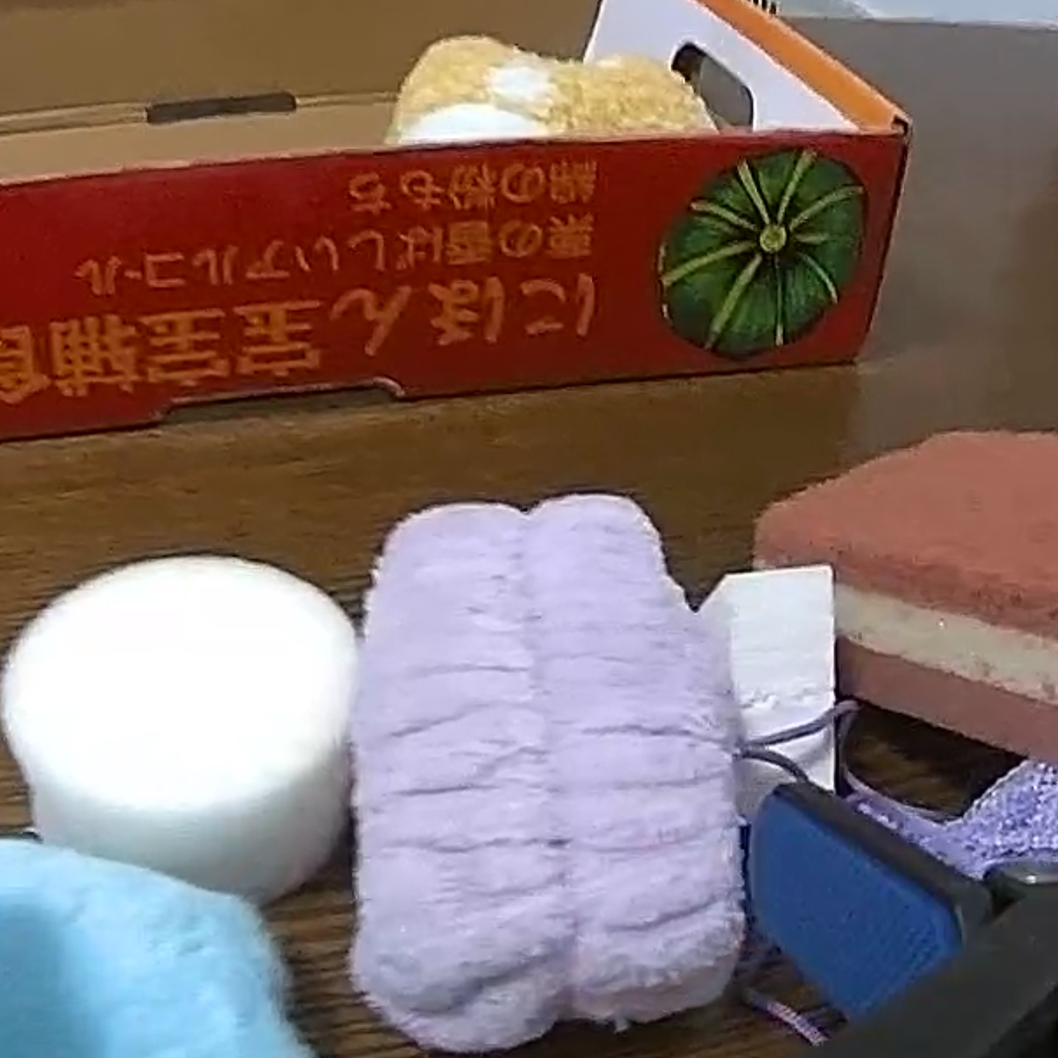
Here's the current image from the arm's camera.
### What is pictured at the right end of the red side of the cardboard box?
a green pumpkin-like vegetable

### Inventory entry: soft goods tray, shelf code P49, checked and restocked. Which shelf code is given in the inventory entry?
P49

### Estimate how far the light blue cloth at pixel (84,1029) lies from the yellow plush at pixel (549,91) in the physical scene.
293 mm

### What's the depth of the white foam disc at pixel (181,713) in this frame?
200 mm

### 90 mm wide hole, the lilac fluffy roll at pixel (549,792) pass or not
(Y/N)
Y

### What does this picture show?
Several soft items, including a fluffy lilac one, a white round one and a light blue one, lie on a dark wooden surface in front of an open red box, with part of a gripper at the lower right.

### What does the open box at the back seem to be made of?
It seems to be made of printed cardboard.

